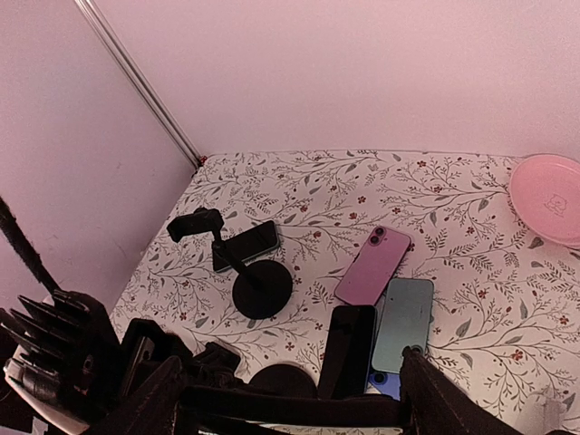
Out of the surface at (441, 331) and the surface at (246, 258), which one is the farther away? Tell me briefly.
Answer:
the surface at (246, 258)
How far off is the surface at (86, 24) from whoever took this picture? Measure in millimetres. Answer in a sentence.
Answer:
The surface at (86, 24) sits about 548 millimeters away.
What's the distance to the surface at (464, 314) from the camera position? Measure in millimetres. Tell me briefly.
Answer:
Maybe 375 millimeters.
Please tell me whether the surface at (516, 17) or the surface at (426, 127) is farther from the camera. Answer in a sentence.
Answer:
The farther one is the surface at (426, 127).
Would you say the surface at (409, 269) lies more than 220 millimeters from where the camera is? (Y/N)
Answer:
Y
How far is it from the surface at (86, 24) over to the surface at (409, 269)? Measure in millimetres. Answer in a sentence.
Answer:
My estimate is 897 millimeters.
How far is it from the surface at (441, 331) over to the surface at (246, 258)? Measure in millimetres. Tell me briefly.
Answer:
Around 368 millimeters.
What is the true 3D distance from the surface at (426, 127) to the surface at (464, 314)? Measure in millimetres. Tell me briefly.
Answer:
Roughly 355 millimeters.
